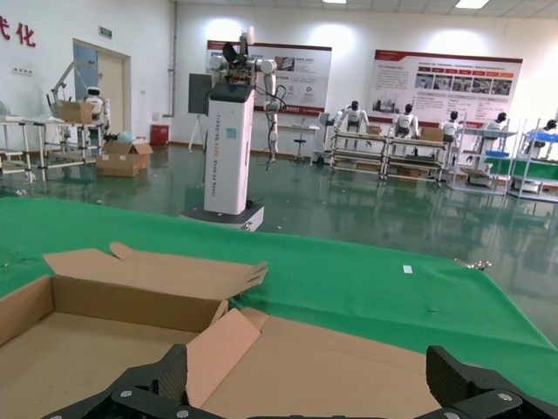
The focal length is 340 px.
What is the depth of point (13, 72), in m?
4.416
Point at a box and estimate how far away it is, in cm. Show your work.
Pixel: (120, 159)
Edge pixels: (96, 157), (147, 160)
Size in the image = sqrt((147 - 96)^2 + (160 - 157)^2) = 51 px
Real size: about 68.5 cm
Distance = focal length * real size / size in the image = 340 * 68.5 / 51 = 456.7 cm
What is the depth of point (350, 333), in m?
0.478
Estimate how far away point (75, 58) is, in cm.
518.3
